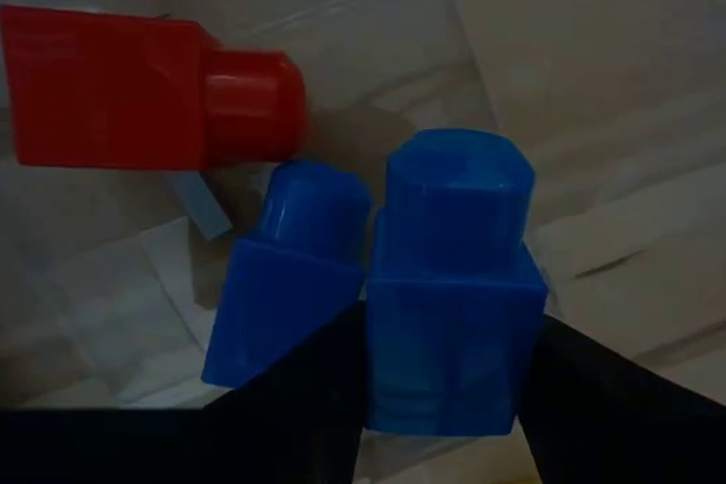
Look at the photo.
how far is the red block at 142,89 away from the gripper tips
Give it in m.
around 0.085 meters
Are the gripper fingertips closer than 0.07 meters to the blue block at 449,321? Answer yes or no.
yes
